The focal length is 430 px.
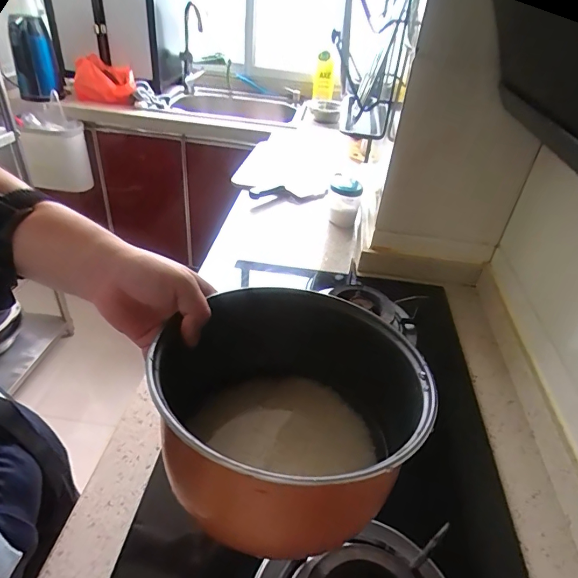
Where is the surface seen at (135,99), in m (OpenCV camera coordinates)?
(-0.583, -0.722, 1.636)

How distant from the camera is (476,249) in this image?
2.756ft

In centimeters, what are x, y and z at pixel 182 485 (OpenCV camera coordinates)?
(-7.2, 13.3, 29.1)

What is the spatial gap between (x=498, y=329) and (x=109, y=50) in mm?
1756

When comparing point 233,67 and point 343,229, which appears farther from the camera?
point 233,67

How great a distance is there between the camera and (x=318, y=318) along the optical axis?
393 mm

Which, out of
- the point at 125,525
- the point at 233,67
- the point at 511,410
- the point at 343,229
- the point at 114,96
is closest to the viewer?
the point at 125,525

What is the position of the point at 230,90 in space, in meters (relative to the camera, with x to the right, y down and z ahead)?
(-0.258, -0.872, 1.884)

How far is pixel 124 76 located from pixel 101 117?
0.191 metres

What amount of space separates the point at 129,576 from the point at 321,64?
1772 millimetres

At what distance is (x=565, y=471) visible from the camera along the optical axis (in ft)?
1.690

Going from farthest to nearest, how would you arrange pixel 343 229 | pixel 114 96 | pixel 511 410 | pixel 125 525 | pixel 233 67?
pixel 233 67 > pixel 114 96 > pixel 343 229 > pixel 511 410 > pixel 125 525

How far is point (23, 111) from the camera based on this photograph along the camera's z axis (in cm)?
158.1

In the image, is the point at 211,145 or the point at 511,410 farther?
the point at 211,145

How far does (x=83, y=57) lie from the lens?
1641 millimetres

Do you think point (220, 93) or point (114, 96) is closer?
point (114, 96)

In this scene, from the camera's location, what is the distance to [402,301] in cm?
67.3

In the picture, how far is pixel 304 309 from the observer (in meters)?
0.397

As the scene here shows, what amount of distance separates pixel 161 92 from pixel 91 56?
0.275 metres

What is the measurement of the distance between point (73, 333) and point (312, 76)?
1456 millimetres

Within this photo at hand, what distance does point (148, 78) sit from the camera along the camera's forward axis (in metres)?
1.721

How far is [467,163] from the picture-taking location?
90.8cm

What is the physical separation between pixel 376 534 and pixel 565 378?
0.337 metres
